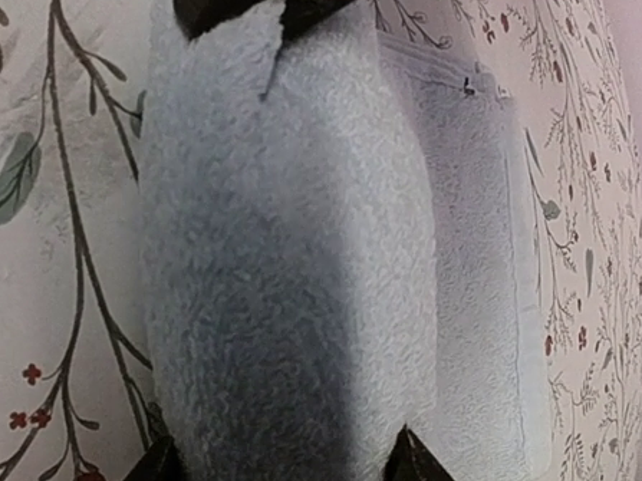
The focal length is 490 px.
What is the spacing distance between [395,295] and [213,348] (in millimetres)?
34

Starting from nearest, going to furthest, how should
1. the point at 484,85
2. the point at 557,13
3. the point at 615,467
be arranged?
the point at 484,85 < the point at 557,13 < the point at 615,467

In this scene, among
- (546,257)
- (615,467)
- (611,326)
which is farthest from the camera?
(615,467)

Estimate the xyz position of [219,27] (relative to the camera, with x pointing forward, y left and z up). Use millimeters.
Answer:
(80, 18, 38)

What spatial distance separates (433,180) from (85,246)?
12.2 cm

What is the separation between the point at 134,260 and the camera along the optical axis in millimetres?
101

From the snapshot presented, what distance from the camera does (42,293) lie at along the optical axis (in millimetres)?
87

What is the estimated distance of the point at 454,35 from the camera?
19.6cm

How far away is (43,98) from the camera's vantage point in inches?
3.48

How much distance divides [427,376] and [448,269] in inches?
3.38

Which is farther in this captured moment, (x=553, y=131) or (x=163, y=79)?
(x=553, y=131)

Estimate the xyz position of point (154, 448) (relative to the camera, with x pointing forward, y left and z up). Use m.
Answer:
(0.084, 0.031, -0.040)

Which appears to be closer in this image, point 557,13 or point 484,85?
point 484,85

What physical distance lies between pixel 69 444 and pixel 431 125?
0.508 ft

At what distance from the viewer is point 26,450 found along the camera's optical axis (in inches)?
3.23

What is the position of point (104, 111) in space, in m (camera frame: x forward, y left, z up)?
(0.097, 0.047, 0.028)

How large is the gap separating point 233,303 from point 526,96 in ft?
0.724

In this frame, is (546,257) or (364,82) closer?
(364,82)

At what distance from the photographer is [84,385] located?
0.092 m

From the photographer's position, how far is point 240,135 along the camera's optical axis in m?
0.081

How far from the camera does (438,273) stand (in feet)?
0.568

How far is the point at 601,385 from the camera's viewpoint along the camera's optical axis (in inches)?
12.23

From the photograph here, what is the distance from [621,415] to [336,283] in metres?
0.407
